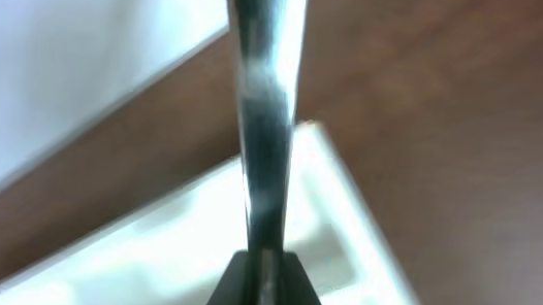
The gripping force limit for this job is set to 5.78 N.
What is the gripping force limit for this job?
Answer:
The gripping force limit is 5.78 N.
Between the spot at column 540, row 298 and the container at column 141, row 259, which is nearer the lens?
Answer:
The spot at column 540, row 298.
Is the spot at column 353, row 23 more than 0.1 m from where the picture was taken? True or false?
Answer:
True.
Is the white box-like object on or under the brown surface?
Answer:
On
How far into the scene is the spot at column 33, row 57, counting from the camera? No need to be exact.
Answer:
0.25 m.
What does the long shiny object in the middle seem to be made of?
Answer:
Shiny metal
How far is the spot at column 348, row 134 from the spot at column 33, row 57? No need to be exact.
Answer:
0.26 m.
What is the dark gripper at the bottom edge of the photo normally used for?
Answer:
It is used to grasp and hold objects.
